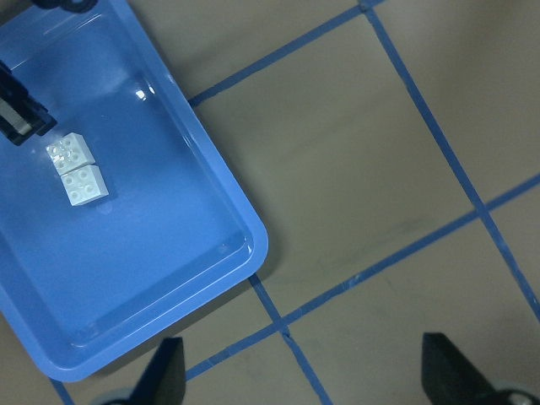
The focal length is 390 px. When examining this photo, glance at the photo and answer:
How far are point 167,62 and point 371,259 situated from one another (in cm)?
29.2

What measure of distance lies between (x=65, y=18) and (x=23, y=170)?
0.162m

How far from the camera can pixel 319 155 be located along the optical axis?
15.83 inches

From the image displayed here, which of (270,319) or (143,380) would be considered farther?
(270,319)

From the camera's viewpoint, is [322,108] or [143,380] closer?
[143,380]

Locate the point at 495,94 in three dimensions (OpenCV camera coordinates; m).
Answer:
(0.226, -0.109, 0.396)

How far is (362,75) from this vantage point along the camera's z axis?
0.398 metres

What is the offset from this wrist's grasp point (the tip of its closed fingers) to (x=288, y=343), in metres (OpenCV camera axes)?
(0.005, 0.089, 0.249)

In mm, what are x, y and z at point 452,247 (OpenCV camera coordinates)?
(185, 46, 401)

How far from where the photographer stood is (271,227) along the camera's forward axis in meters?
0.405

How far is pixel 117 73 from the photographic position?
15.90 inches

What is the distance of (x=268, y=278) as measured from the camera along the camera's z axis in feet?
1.335

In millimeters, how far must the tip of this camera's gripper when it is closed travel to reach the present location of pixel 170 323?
254

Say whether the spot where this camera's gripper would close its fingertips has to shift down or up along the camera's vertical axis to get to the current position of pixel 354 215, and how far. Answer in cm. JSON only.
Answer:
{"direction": "up", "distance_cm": 4.4}

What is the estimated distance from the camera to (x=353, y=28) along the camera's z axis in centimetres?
39.7

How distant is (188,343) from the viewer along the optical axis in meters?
0.411

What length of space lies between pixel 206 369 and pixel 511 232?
34.5 cm

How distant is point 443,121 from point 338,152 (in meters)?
0.110

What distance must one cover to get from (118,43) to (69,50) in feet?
0.171

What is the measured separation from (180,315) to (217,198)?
0.393 ft

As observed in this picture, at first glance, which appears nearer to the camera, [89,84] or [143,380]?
[143,380]

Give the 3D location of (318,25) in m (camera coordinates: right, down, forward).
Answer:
(0.047, -0.180, 0.399)

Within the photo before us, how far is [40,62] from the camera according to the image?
0.406m

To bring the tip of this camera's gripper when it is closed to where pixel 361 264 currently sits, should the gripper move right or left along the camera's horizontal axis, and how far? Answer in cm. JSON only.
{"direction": "right", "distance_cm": 8.1}

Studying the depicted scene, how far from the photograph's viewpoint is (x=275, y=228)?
40.5 cm
